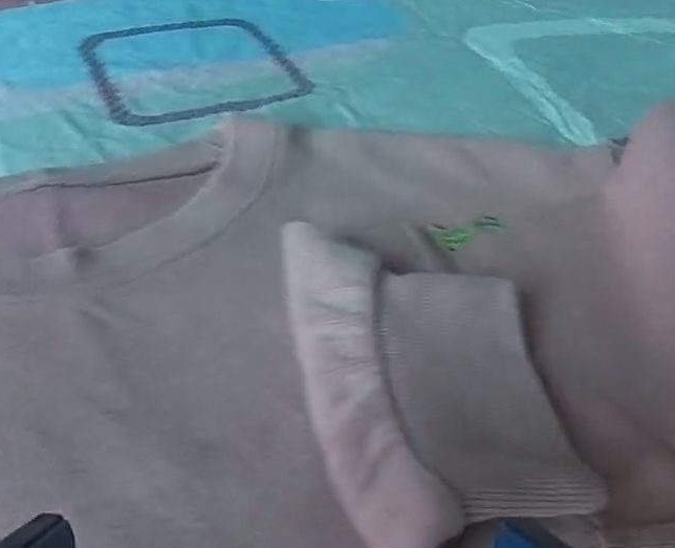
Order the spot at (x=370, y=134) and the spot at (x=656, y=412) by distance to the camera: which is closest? The spot at (x=656, y=412).
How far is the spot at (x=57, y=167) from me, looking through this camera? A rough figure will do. 31 cm.
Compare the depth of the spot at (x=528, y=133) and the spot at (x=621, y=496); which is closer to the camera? The spot at (x=621, y=496).
